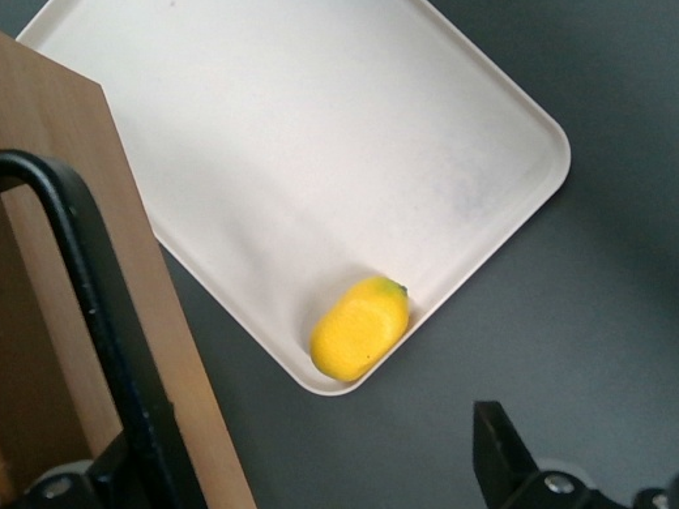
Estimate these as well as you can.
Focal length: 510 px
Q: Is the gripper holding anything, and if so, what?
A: Nothing that can be seen
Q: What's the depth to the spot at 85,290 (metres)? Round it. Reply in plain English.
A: 0.11 metres, roughly.
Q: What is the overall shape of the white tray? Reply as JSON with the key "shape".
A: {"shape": "rectangle with rounded corners"}
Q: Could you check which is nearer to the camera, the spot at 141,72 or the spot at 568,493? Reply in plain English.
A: the spot at 568,493
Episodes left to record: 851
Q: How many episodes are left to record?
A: 851 episodes
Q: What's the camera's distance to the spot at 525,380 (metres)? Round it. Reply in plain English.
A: About 0.38 metres.
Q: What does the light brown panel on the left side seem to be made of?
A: Wood
